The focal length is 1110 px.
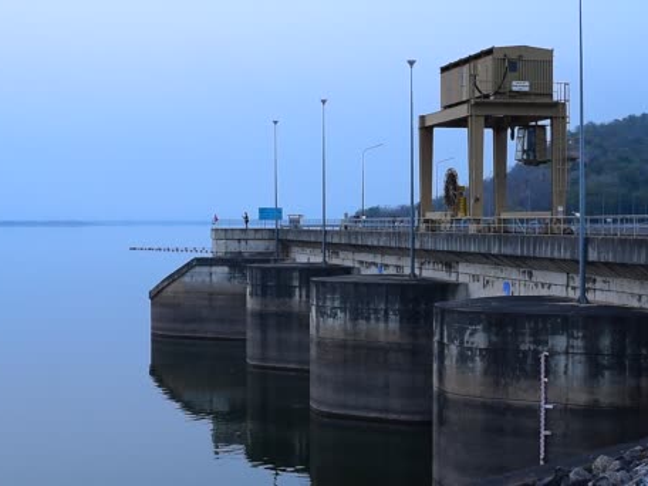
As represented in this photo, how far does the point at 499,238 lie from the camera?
33.6 metres

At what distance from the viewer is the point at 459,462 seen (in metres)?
27.2

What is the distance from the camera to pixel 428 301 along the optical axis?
37259 millimetres

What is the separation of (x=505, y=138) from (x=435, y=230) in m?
4.85

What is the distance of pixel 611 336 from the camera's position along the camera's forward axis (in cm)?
2461

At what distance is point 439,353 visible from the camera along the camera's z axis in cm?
2834

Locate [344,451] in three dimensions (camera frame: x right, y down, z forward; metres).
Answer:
(0.66, 6.66, 35.63)

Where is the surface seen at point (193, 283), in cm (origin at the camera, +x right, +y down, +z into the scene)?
(-714, 223, 6114)

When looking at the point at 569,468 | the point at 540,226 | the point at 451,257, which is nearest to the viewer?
the point at 569,468

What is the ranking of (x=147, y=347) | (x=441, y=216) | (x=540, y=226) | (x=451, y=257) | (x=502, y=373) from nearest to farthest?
1. (x=502, y=373)
2. (x=540, y=226)
3. (x=451, y=257)
4. (x=441, y=216)
5. (x=147, y=347)

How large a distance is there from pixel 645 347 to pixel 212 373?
103ft

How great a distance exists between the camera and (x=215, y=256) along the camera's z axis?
66546 mm

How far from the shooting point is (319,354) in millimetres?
39343

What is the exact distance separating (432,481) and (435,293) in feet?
28.5

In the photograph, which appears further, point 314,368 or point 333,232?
point 333,232

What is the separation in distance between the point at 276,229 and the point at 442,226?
22.9 meters

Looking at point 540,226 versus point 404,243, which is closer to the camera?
point 540,226

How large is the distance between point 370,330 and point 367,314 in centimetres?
54

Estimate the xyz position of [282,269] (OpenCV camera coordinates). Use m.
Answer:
(-1.89, 1.18, 50.12)

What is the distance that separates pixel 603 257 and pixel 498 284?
9.18 meters

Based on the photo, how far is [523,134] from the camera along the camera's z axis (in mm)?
45052

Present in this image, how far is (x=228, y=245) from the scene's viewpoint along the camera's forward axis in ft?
219

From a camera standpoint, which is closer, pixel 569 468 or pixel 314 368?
pixel 569 468
